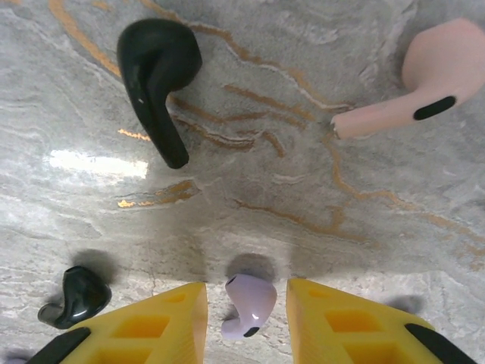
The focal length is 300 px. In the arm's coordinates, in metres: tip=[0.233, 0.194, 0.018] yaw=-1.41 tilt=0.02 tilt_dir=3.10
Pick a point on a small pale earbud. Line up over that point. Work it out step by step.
Small pale earbud: pixel (253, 295)
Where the gripper would land: (247, 294)
Offset right in the image ~ 0.002 m
Offset up in the image ~ 0.000 m
Image right, in the arm's axes = (cos(yaw), sin(yaw)) = (cos(-1.41), sin(-1.41)) = (0.160, -0.987)
Image up, in the arm's axes = (-sin(yaw), cos(yaw)) = (0.987, 0.160)
Move = offset right * image right + offset up * image up = 0.002 * (0.160, -0.987) + 0.000 * (0.987, 0.160) = (0.000, -0.002) m
Target = tip + move = (0.233, 0.194) + (0.000, -0.002) = (0.233, 0.192) m
Length of the move = sqrt(0.000**2 + (-0.002)**2) = 0.002 m
Lined up before the move (within 0.02 m)? 0.002 < 0.02, so yes
